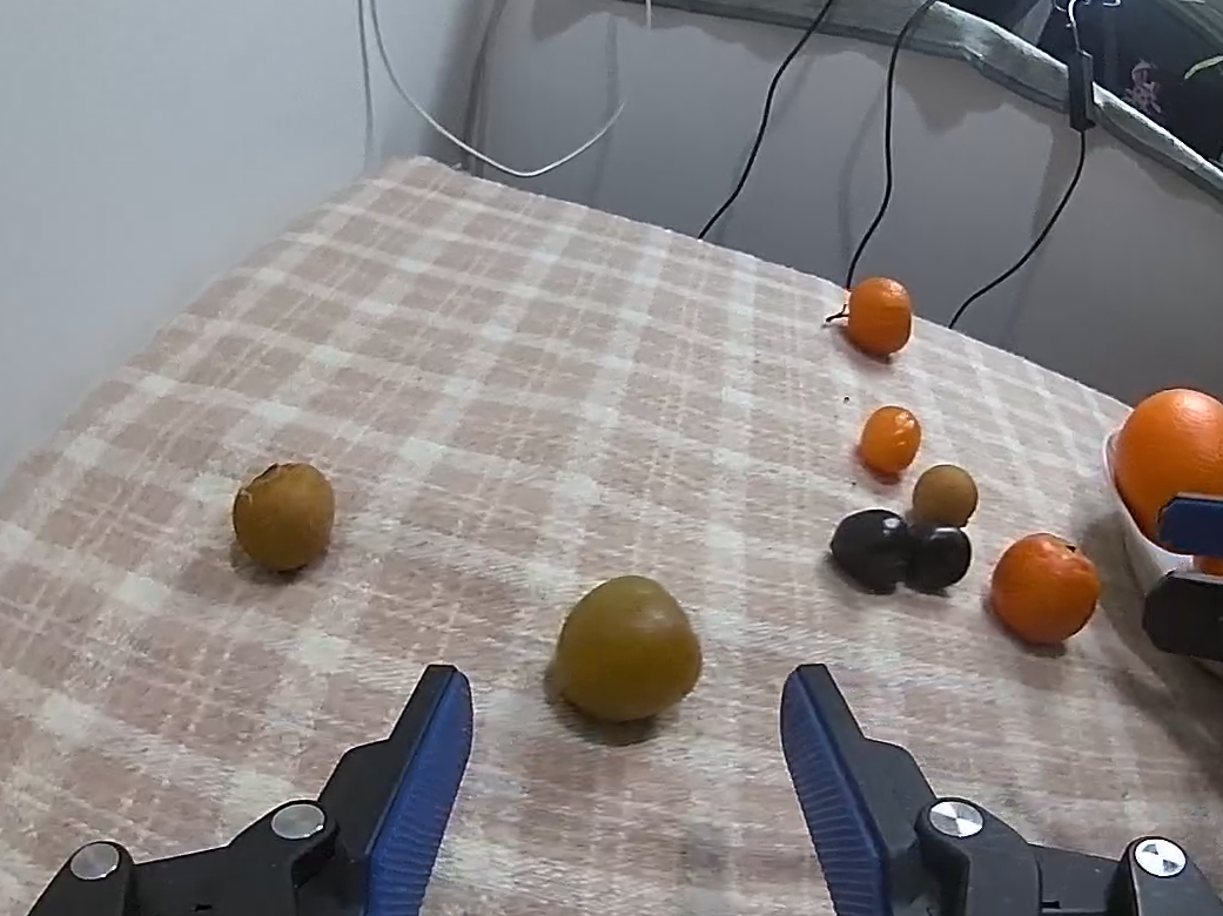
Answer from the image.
### Figure out whether the fruit @ (625, 660) or the orange @ (892, 432) is nearer the camera.
The fruit

### Exceeds 44 mm in width: the fruit @ (625, 660)? (yes/no)
No

